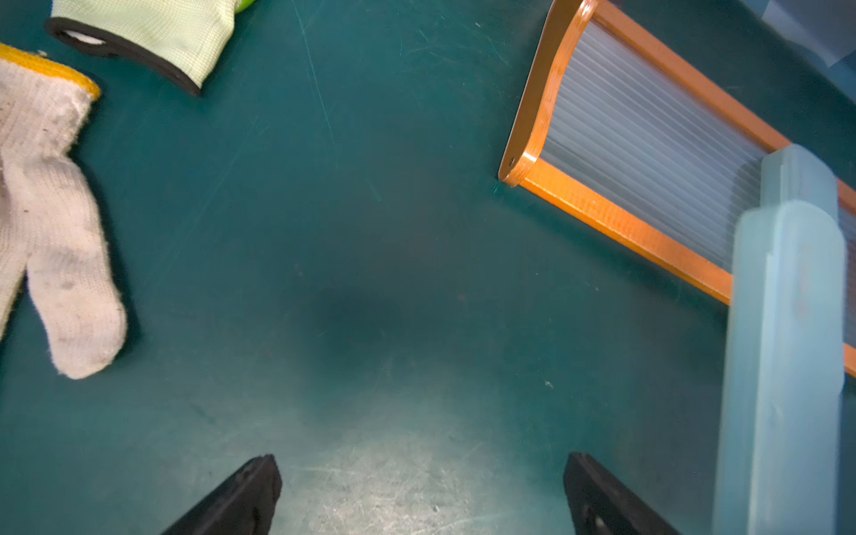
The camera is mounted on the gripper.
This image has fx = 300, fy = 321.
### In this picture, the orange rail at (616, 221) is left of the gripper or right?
Looks like right.

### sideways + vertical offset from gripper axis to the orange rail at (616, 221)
You'd move 0.143 metres right and 0.025 metres up.

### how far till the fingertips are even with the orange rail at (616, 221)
0.155 metres forward.

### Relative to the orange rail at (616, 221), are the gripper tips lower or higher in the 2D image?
The gripper tips are lower in the 2D image.

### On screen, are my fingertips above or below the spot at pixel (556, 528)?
The fingertips appear above the spot at pixel (556, 528) in the photo.

